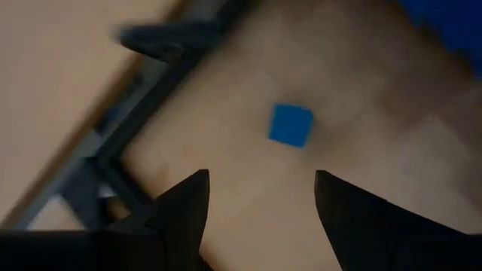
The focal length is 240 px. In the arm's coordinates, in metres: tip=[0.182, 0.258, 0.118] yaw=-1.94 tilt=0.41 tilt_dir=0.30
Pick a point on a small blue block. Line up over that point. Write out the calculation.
Small blue block: at (291, 125)
Where the gripper would land: (288, 155)
Error right in the image ~ 0.004 m
Error up in the image ~ 0.026 m
Image right, in the arm's axes = (cos(yaw), sin(yaw)) = (cos(-1.94), sin(-1.94)) = (-0.361, -0.933)
Image up, in the arm's axes = (-sin(yaw), cos(yaw)) = (0.933, -0.361)
Move = error right * image right + error up * image up = 0.004 * (-0.361, -0.933) + 0.026 * (0.933, -0.361) = (0.023, -0.013) m
New position = tip + move = (0.182, 0.258) + (0.023, -0.013) = (0.205, 0.245) m
Length of the move = sqrt(0.023**2 + (-0.013)**2) = 0.026 m
Lined up before moving (within 0.02 m)? 0.026 >= 0.02, so no
